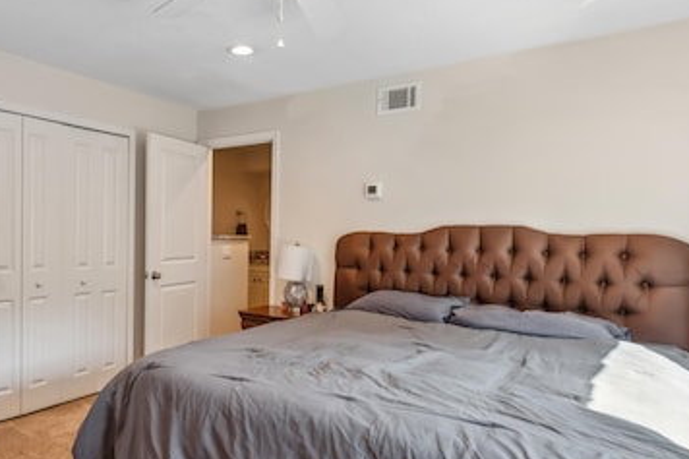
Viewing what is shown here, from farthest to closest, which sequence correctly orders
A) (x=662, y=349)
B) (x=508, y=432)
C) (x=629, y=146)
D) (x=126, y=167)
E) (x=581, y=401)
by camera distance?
(x=126, y=167) → (x=629, y=146) → (x=662, y=349) → (x=581, y=401) → (x=508, y=432)

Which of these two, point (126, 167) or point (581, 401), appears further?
point (126, 167)

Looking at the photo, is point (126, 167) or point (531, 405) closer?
point (531, 405)

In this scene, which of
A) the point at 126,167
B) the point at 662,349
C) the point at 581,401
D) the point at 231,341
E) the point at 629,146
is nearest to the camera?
the point at 581,401

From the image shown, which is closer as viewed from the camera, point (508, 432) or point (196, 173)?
point (508, 432)

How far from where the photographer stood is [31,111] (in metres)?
3.02

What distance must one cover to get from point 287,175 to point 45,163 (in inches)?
71.9

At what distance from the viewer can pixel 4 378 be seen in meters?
2.86

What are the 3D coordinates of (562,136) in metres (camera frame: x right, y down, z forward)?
(1.23, -0.54, 3.22)

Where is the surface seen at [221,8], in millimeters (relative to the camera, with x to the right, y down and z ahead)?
(-647, -1122, 2469)

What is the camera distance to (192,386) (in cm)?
165

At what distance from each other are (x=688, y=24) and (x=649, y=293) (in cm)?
141

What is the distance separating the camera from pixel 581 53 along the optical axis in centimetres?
319

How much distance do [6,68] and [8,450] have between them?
238 cm

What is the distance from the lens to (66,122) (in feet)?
10.7

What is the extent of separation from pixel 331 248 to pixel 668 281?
6.58 feet

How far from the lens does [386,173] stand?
3684mm

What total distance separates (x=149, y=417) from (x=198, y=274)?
2675 millimetres

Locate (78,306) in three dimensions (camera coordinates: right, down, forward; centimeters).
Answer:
(-200, 58, 335)

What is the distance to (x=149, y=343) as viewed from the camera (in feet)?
12.3

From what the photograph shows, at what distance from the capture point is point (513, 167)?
332 cm

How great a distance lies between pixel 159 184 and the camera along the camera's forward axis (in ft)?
12.5

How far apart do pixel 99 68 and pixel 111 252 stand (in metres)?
1.38
